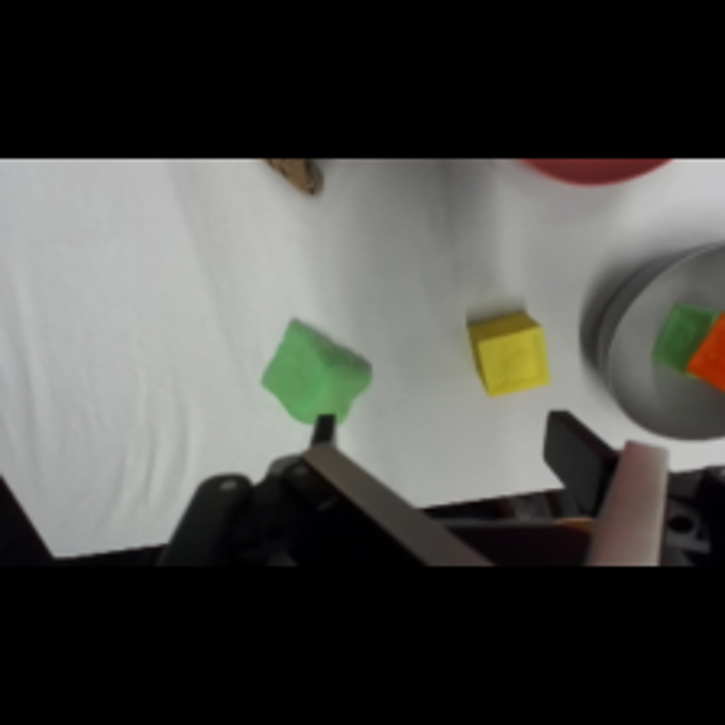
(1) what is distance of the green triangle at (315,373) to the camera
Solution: 36.4 centimeters
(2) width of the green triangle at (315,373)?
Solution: 8.8 centimeters
